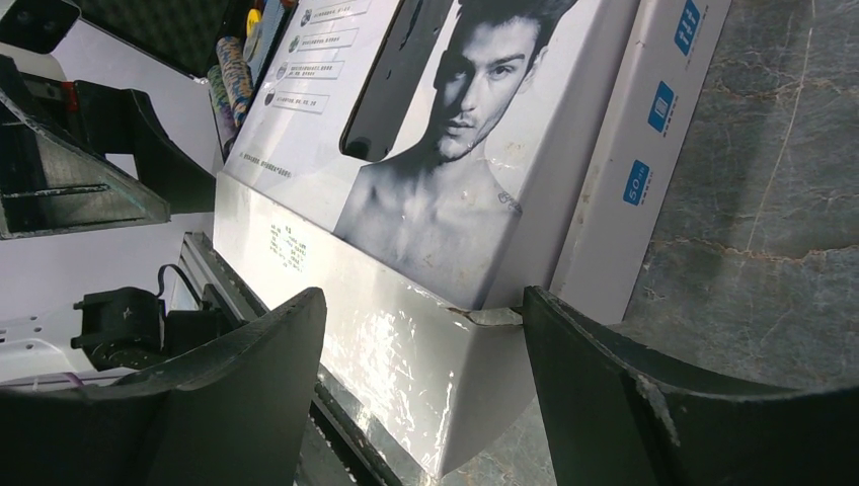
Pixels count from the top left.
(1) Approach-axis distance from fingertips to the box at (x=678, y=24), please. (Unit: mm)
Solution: 78 millimeters
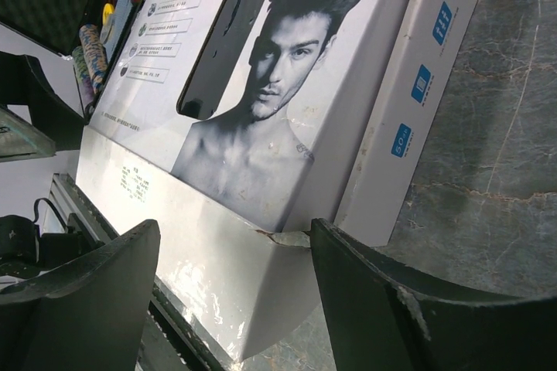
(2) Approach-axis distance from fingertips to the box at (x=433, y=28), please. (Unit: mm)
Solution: 77 millimeters
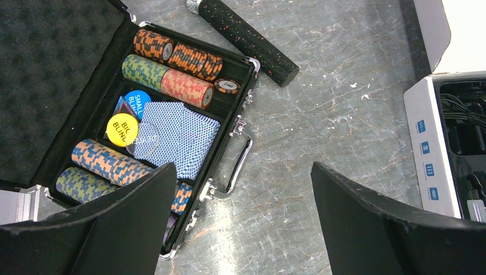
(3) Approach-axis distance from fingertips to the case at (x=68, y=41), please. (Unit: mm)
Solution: 236 millimeters
